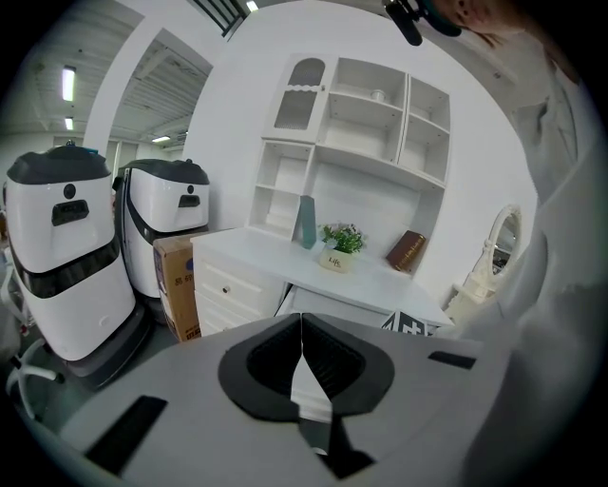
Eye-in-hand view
From where the picture was taken, point column 284, row 197 is about 95.5 centimetres away.
Out of point column 222, row 159 and point column 412, row 186, the one further from the camera is point column 222, row 159.
Along the camera's viewing axis, point column 336, row 133 is 77.2 centimetres out.
The camera depth at point column 275, row 274 is 41.3 centimetres.
From the look of it, point column 263, row 273 is 42.0 centimetres from the camera.
The straight-line distance between point column 284, row 197 and point column 412, row 186 is 82.1 centimetres.
distance from point column 222, row 159 to point column 263, row 273 is roughly 108.9 centimetres
From the viewpoint of this photo, point column 348, row 257 is 51.0 centimetres away.
